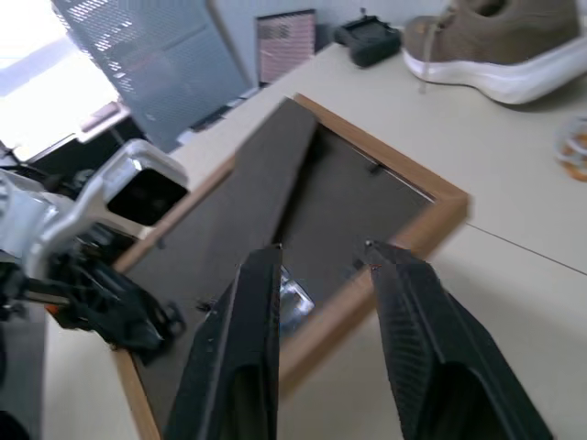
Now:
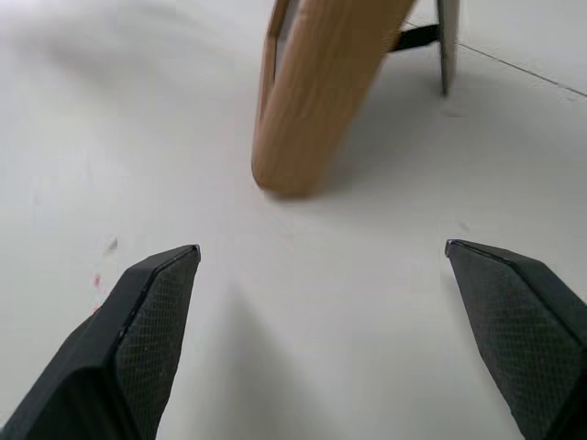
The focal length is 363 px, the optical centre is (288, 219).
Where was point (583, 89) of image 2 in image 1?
out of view
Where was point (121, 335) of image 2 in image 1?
on the gripper
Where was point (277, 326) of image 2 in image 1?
out of view
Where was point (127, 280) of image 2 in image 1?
on the gripper
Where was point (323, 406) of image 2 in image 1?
out of view
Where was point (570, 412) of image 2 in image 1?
on the gripper
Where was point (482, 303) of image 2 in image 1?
on the gripper
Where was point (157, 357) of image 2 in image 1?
on the gripper
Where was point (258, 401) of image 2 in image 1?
out of view
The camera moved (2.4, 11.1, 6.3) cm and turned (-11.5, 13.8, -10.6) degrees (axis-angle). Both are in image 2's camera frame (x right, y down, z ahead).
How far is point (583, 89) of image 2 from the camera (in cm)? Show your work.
In image 1: out of view, so can't triangulate
Depth ≈ 19.6 cm
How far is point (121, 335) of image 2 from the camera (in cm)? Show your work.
In image 1: it moves with the camera, so can't triangulate
Depth ≈ 6.0 cm
